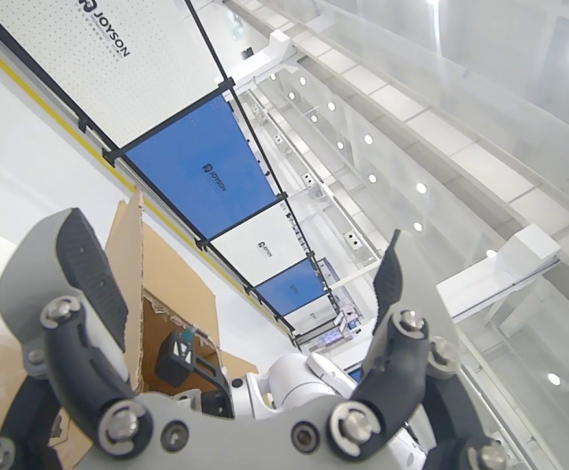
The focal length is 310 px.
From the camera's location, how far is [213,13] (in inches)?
301.36

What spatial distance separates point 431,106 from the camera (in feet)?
20.708

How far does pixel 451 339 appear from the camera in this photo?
91 mm

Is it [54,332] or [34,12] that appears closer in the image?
[54,332]

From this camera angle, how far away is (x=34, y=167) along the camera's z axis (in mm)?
1412

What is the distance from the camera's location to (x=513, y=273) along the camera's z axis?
5.339m

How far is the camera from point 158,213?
274.9 centimetres

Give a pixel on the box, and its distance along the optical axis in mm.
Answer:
[161, 292], 460 mm

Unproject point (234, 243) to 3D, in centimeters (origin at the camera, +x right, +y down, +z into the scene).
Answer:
(-58.0, 9.5, 363.3)

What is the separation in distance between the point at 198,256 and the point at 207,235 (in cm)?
25.9

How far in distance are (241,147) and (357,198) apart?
5489 millimetres

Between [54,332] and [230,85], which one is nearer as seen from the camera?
[54,332]

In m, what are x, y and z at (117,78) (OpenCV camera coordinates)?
(-1.140, -1.080, 1.928)

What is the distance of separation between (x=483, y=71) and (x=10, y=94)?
6.353 meters

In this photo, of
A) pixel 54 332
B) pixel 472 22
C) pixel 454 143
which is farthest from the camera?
pixel 454 143

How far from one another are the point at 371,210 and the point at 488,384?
4213 mm

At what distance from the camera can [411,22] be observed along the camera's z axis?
5.612 m

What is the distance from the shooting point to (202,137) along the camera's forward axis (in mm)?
2504
